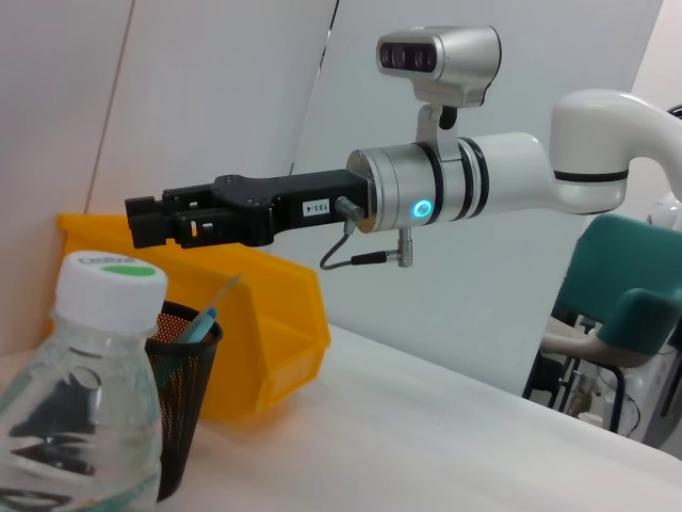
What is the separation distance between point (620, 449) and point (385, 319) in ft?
1.090

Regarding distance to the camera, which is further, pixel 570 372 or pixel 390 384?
pixel 570 372

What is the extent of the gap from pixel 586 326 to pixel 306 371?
1648mm

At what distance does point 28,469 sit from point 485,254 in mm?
739

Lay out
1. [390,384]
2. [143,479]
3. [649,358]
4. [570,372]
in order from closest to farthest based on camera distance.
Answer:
[143,479] → [390,384] → [649,358] → [570,372]

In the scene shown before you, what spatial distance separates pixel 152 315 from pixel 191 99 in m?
0.502

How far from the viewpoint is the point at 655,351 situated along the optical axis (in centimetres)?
145.2

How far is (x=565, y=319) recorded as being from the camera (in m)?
1.890

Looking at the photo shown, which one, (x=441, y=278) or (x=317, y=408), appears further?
(x=441, y=278)

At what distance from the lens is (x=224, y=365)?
501 mm

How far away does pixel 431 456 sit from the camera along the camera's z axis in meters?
0.578

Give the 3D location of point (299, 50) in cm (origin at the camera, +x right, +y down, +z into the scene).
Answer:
(-4.4, -27.3, 85.6)

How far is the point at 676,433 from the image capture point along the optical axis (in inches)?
75.17

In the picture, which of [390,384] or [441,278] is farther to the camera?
[441,278]

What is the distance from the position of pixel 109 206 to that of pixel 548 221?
537 millimetres

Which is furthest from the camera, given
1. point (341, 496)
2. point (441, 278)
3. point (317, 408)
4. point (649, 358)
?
point (649, 358)

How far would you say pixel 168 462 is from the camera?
396mm

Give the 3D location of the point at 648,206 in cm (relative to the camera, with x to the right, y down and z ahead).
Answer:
(107.5, -17.9, 223.6)

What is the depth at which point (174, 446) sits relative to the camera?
15.60 inches

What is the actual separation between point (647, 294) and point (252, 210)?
1136 millimetres

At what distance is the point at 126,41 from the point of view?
1.811 feet

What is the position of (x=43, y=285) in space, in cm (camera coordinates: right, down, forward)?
(-24.4, 2.2, 55.0)

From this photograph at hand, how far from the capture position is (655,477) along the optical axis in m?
0.687
